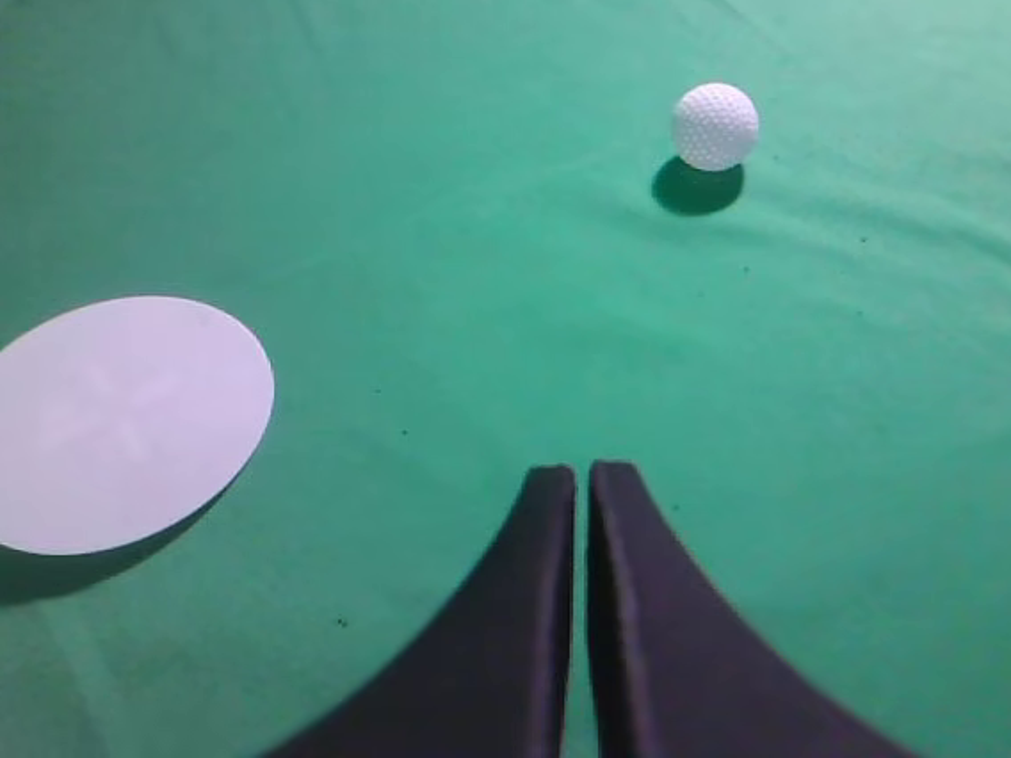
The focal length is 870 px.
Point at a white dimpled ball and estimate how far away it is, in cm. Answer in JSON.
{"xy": [714, 116], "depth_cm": 38.3}
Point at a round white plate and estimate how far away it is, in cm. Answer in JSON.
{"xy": [136, 401], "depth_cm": 34.7}
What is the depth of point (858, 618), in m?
0.277
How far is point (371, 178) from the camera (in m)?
0.431
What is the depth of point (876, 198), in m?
0.393
